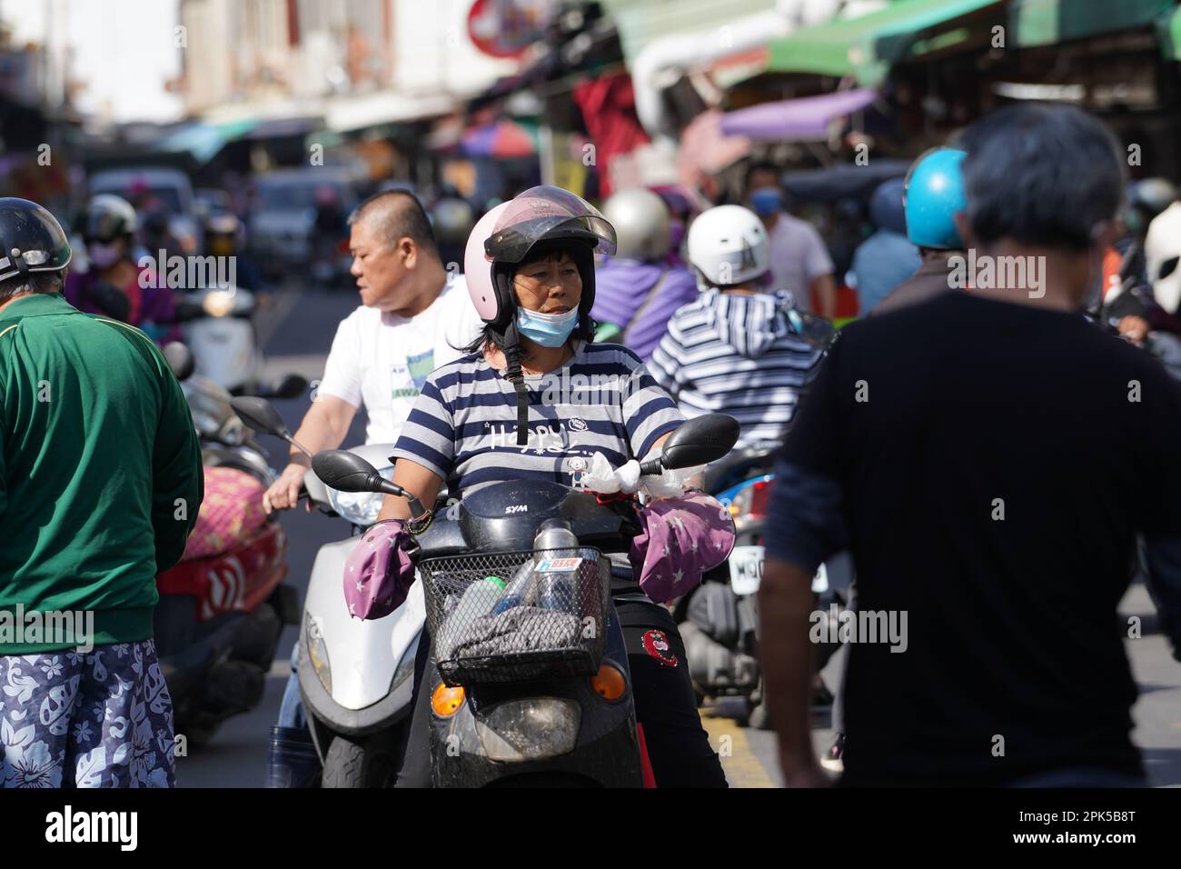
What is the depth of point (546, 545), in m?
3.70
